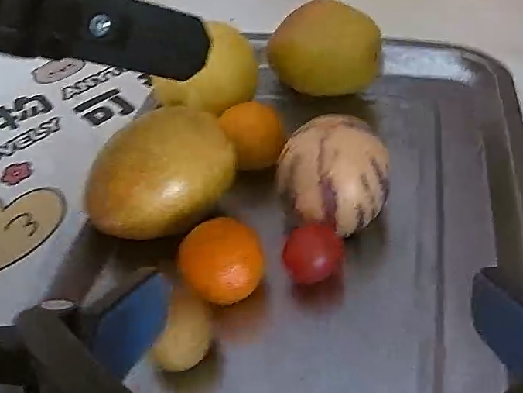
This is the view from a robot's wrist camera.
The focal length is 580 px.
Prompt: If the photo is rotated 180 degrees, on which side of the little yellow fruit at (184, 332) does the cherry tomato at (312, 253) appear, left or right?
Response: left

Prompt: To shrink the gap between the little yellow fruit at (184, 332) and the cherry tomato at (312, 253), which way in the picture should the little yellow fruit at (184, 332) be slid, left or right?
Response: right

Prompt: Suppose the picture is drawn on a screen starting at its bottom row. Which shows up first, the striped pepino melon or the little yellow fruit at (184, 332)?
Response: the little yellow fruit

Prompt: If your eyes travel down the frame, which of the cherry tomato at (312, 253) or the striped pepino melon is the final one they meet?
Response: the cherry tomato

